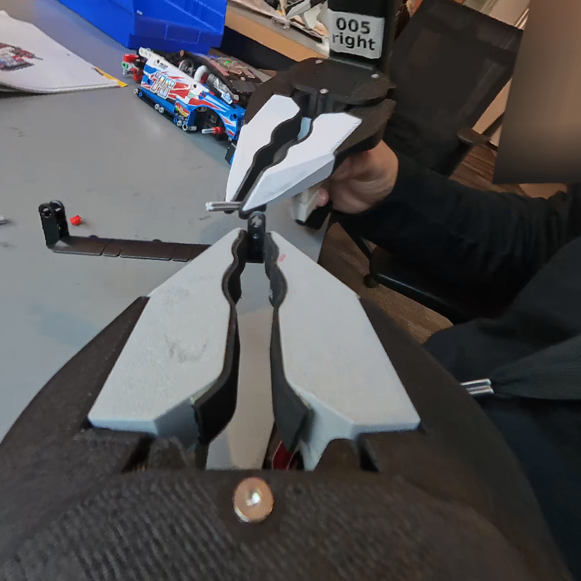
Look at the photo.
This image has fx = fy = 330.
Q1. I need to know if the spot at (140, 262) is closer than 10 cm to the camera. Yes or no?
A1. No.

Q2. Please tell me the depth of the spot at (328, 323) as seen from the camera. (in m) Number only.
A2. 0.089

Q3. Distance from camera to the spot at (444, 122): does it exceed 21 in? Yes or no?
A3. Yes.

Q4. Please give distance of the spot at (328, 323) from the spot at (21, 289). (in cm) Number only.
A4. 17.5

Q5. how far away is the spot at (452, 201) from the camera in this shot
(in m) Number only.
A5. 0.342

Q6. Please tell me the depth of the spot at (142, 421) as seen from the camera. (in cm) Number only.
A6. 6.4

